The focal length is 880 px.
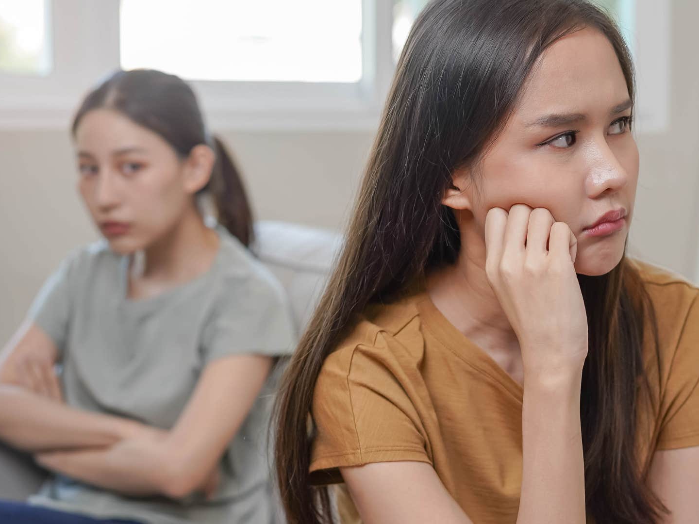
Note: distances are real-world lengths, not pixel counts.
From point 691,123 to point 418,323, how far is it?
2.22 meters

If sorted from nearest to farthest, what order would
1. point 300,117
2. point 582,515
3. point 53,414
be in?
point 582,515, point 53,414, point 300,117

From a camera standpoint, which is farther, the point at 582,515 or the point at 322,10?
the point at 322,10

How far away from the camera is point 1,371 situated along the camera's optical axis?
5.07ft

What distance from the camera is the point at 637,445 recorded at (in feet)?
3.19

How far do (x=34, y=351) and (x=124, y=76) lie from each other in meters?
0.51

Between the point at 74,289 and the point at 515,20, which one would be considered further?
the point at 74,289

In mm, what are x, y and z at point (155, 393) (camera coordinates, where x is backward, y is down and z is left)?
(-1457, 217, 319)

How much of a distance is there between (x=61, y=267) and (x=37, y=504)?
48cm

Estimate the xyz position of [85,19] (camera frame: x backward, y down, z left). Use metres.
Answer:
(-2.26, -0.62, 0.67)

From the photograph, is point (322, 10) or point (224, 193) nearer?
point (224, 193)

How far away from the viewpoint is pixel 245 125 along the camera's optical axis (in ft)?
7.77

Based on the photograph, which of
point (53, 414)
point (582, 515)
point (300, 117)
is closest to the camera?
point (582, 515)

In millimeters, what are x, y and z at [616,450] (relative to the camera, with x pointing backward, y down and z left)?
(-952, 205, -289)

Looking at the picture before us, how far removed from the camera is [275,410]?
3.30 feet

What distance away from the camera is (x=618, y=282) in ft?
3.21

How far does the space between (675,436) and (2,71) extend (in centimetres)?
189

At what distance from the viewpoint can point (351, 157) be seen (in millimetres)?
2490

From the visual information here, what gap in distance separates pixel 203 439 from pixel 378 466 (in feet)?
1.80

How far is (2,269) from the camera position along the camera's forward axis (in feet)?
7.23

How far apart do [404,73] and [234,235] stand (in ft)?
2.73

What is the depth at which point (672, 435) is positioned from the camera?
3.17 ft

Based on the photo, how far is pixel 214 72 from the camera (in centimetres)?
244
